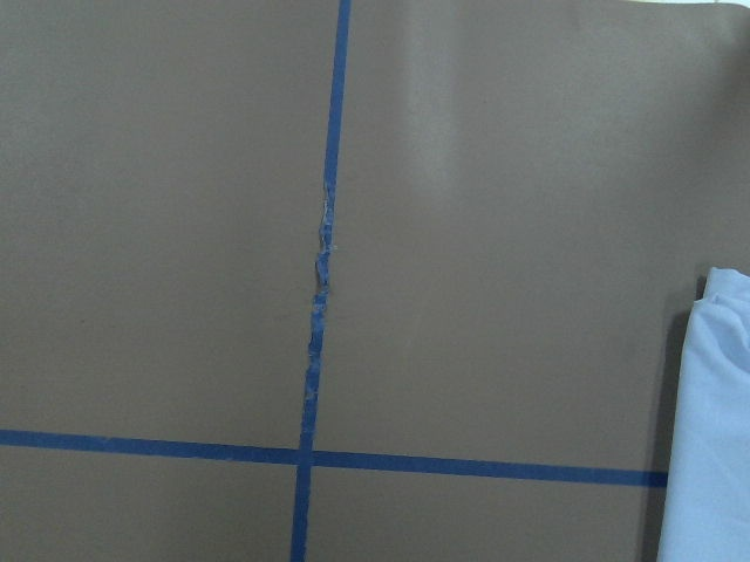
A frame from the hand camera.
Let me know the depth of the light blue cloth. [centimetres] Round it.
35

